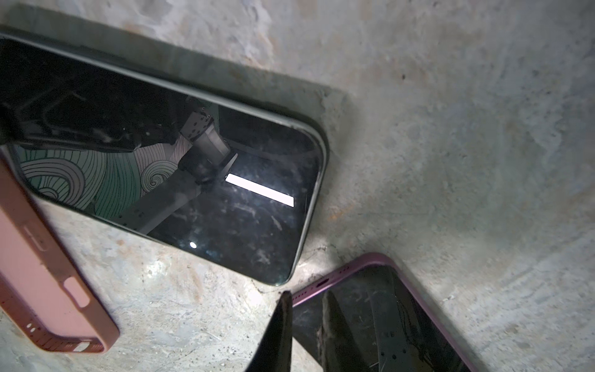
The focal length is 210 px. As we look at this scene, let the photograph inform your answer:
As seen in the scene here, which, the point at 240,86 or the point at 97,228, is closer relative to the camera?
the point at 240,86

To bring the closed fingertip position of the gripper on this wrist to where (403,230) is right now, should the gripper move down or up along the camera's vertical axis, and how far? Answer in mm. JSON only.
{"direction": "up", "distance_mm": 30}

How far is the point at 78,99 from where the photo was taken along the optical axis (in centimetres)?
8.7

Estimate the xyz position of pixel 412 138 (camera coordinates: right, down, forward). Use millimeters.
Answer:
(42, -16, 83)

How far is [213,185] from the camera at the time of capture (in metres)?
0.095

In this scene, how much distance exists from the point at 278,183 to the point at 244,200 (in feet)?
0.061

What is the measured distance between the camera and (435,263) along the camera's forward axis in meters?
0.101

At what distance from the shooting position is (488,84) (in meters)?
0.073

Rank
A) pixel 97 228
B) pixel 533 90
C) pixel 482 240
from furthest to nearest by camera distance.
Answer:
pixel 97 228 → pixel 482 240 → pixel 533 90

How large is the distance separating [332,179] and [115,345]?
0.703ft

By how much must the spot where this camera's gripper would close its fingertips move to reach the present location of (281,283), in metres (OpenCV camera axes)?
(-0.012, -0.001, 0.016)

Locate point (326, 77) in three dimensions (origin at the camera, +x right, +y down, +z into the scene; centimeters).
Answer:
(0.8, -3.7, 8.0)

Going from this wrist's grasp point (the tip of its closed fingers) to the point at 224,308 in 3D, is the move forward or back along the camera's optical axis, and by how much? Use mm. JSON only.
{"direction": "forward", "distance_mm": 38}

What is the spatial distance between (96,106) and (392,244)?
0.468 ft

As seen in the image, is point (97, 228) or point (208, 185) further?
point (97, 228)

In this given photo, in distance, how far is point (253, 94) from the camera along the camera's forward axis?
0.279ft

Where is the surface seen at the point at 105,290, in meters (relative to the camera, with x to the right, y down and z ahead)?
(-0.137, 0.069, 0.142)

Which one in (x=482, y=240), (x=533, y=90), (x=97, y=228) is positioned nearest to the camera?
(x=533, y=90)

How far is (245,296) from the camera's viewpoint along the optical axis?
0.126m

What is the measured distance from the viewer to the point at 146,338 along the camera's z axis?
0.155 meters

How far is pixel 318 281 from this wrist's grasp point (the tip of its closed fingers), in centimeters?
2.0

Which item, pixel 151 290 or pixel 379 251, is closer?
pixel 379 251

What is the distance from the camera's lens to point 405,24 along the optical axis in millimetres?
71

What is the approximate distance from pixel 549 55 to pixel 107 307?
26.6cm

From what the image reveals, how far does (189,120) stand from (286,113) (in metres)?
0.040

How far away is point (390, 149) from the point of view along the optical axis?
0.281 ft

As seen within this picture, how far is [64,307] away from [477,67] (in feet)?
0.925
